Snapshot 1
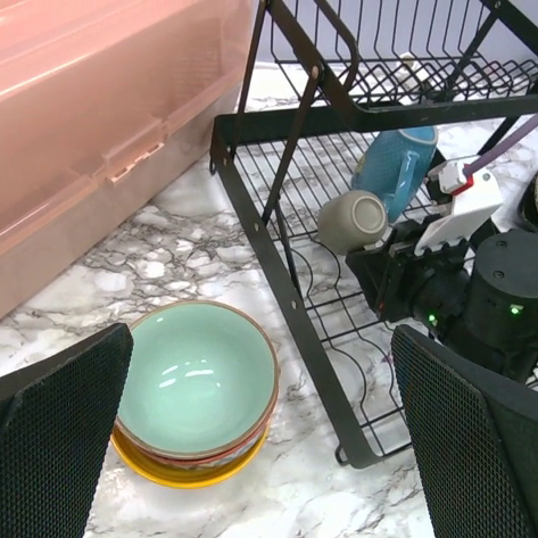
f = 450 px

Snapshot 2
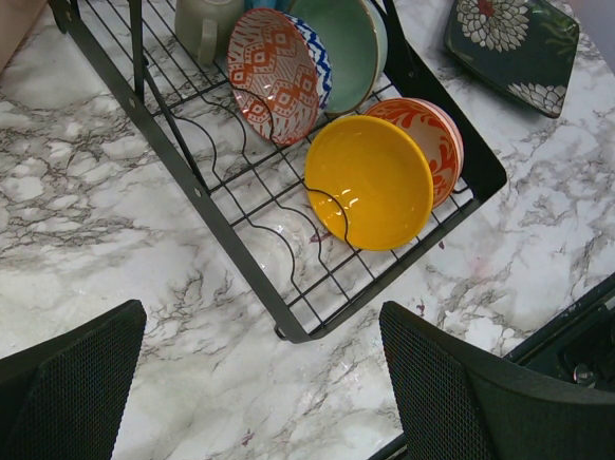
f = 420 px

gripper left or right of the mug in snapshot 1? left
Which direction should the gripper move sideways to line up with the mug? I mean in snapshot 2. left
